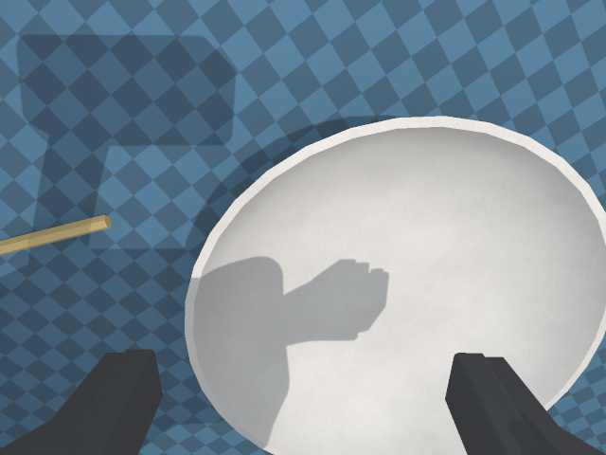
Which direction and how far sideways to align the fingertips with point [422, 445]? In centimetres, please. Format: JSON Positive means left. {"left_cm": -5.4}
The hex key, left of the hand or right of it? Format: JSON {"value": "left"}
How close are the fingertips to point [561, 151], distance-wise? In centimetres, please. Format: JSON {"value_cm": 13.7}
